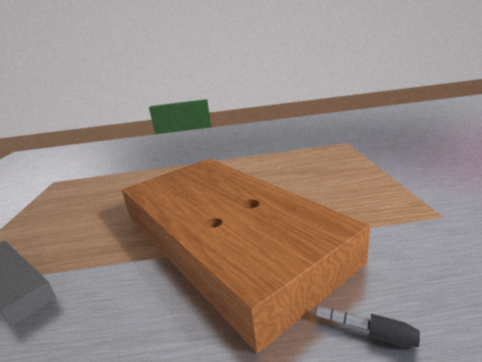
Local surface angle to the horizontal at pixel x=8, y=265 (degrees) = 0 degrees
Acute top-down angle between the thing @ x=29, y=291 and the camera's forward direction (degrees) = 49 degrees
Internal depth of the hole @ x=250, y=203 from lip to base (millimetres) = 7mm
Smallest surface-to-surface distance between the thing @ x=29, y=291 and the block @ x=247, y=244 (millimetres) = 82mm
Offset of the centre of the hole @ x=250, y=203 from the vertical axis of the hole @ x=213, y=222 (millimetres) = 37mm
